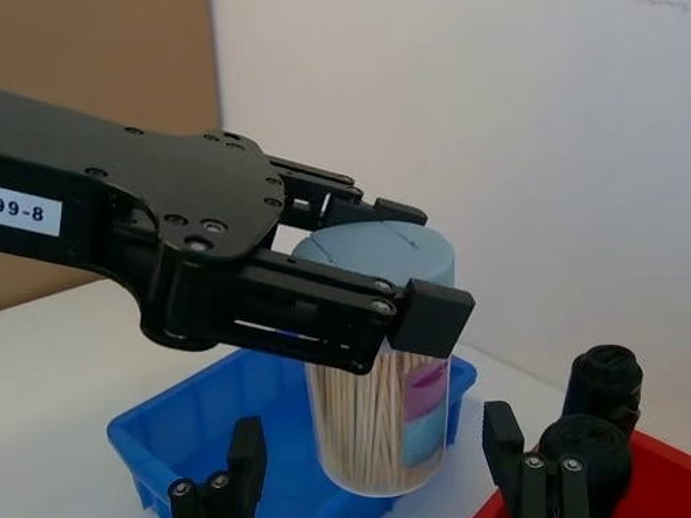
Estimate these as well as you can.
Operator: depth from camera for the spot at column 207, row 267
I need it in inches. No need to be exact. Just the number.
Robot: 4
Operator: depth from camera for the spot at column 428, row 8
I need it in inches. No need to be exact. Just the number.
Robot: 20
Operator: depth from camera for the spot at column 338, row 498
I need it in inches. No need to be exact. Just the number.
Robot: 13
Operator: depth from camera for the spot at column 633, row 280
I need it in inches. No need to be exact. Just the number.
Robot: 18
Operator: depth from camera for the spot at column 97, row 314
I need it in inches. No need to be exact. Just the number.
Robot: 26
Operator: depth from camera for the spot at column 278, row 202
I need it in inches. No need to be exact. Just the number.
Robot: 6
